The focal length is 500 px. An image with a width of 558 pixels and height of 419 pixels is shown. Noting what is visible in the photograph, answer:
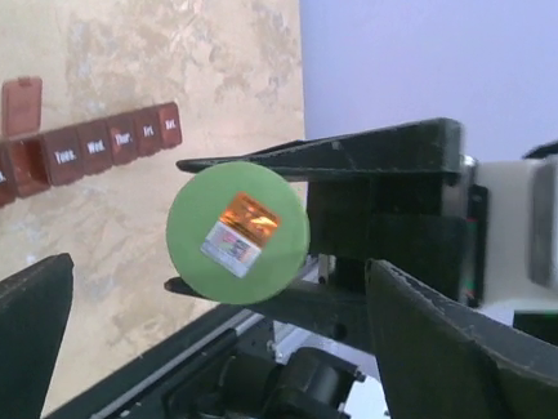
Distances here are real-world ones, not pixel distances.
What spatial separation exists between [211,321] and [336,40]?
16.84 inches

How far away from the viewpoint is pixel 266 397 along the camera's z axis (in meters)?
0.521

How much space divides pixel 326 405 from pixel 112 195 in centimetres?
27.3

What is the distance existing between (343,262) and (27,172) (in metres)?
0.216

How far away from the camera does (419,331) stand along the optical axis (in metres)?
0.106

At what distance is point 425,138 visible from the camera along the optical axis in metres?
0.200

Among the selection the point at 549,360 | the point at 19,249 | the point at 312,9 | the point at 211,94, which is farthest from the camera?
the point at 312,9

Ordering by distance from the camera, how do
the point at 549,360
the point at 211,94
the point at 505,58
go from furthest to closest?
the point at 505,58 → the point at 211,94 → the point at 549,360

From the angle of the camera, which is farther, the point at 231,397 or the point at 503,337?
the point at 231,397

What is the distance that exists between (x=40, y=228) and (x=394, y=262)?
0.262 m

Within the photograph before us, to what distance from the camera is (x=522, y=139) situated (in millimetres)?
635

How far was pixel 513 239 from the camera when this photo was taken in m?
0.199

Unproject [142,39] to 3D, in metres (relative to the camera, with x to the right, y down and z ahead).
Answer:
(-0.121, -0.150, 0.429)

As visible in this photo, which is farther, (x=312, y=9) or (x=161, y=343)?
(x=312, y=9)

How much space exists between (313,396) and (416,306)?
1.324ft

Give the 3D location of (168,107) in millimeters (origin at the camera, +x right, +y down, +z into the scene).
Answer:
(-98, -90, 435)

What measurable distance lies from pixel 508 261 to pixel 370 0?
1.872 ft

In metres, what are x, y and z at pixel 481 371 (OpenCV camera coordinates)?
(0.031, 0.025, 0.081)

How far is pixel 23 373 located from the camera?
112 mm

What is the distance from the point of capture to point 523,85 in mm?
620

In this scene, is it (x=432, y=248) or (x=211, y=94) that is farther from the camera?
(x=211, y=94)

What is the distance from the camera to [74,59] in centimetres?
37.0

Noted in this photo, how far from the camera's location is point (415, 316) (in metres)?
0.108
